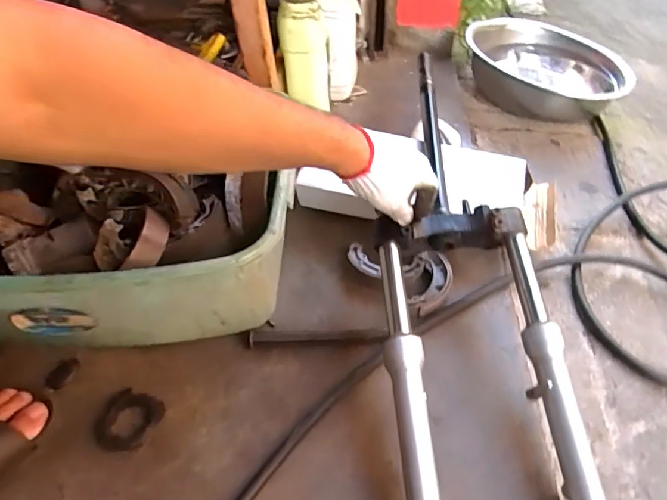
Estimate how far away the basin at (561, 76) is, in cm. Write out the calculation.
Endpoints: (464, 32), (632, 91)
Physical span ≈ 39.0 cm
Span in pixels = sqrt((632 - 464)^2 + (91 - 32)^2) = 178 px
Focal length ≈ 480 px
Depth = focal length * physical span / span in pixels = 480 * 39.0 / 178 = 105.2 cm
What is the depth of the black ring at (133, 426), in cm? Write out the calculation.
Endpoints: (146, 393), (102, 449)
Physical span ≈ 7.7 cm
Span in pixels = sqrt((146 - 102)^2 + (449 - 393)^2) = 71 px
Depth = focal length * physical span / span in pixels = 480 * 7.7 / 71 = 52.1 cm
